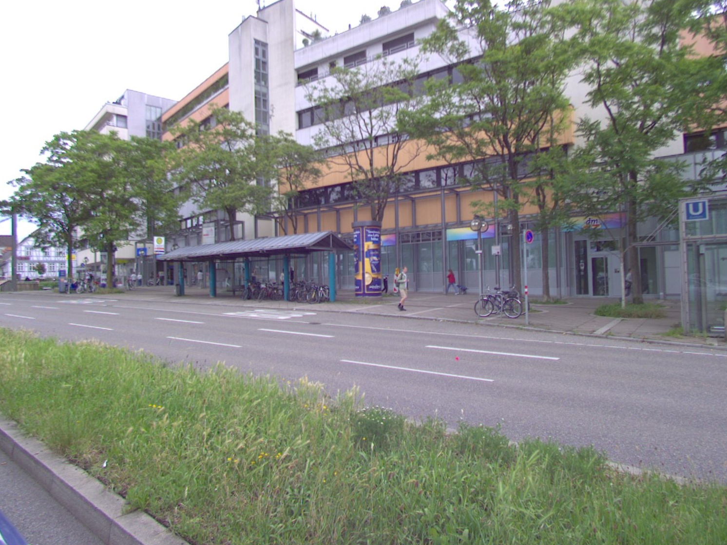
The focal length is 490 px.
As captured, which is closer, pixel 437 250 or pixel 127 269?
pixel 437 250

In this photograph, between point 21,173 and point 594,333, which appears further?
point 21,173

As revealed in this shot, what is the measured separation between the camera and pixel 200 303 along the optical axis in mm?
28422

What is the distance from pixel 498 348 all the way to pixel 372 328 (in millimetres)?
5888

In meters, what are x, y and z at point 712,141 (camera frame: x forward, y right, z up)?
(29.08, 21.08, 7.69)

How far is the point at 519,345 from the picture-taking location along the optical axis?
11.8 m

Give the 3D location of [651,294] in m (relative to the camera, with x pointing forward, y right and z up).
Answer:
(25.43, 15.14, -1.11)

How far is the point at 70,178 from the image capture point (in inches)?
1391

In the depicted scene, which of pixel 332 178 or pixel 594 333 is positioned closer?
pixel 594 333

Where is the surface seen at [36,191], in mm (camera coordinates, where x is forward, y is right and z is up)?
(35626, -23890, 5761)

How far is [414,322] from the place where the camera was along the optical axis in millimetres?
17886

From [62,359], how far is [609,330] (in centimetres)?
1318

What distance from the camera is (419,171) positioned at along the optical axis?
33781 mm

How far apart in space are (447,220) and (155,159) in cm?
2573

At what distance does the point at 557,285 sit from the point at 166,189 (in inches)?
1202

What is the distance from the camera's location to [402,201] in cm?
3398

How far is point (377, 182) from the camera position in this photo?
29.3 m

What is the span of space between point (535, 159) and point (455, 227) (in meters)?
9.83

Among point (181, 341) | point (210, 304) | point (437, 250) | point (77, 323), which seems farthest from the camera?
point (437, 250)

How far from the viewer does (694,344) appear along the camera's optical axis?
11.3 m

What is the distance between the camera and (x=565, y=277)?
1098 inches

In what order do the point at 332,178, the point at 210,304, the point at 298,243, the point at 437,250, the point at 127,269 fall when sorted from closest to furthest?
the point at 298,243 < the point at 210,304 < the point at 437,250 < the point at 332,178 < the point at 127,269

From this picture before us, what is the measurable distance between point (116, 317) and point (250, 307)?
22.5ft
